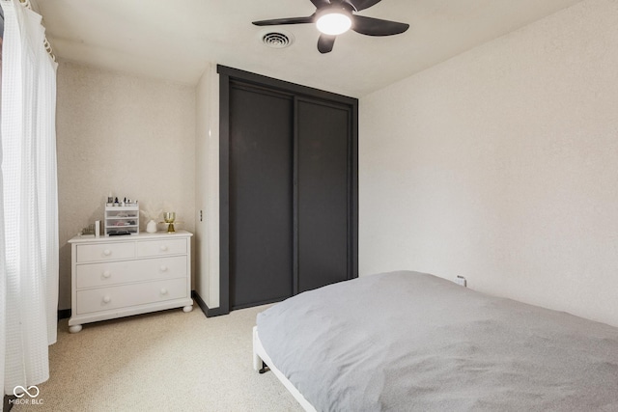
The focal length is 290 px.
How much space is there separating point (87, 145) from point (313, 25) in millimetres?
2428

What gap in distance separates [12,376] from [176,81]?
2844 mm

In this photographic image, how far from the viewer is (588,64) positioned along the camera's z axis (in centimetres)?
184

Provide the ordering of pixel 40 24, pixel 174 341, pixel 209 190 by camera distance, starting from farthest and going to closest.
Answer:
pixel 209 190 > pixel 174 341 > pixel 40 24

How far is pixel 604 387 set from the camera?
0.94m

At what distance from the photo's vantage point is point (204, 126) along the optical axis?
2.96 meters

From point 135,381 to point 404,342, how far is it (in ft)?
5.45

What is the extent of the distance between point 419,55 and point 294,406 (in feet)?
9.34

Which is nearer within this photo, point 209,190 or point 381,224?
point 209,190

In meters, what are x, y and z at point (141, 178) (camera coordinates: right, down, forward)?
(-1.78, -0.29, 3.09)

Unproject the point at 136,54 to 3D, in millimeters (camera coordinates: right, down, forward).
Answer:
(-1548, -1362, 2619)

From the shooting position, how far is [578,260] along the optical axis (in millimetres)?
1901

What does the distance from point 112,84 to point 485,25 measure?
11.1ft

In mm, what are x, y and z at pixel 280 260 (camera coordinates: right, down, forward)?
(-321, 620, 3285)

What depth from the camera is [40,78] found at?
179 centimetres

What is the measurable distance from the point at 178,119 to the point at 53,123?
1272mm

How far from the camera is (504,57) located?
225 centimetres

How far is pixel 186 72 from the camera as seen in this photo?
298 cm

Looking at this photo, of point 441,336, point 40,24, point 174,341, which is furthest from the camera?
point 174,341

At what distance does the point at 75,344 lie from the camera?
7.32 ft

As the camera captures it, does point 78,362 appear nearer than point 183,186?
Yes

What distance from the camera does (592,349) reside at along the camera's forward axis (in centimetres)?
116
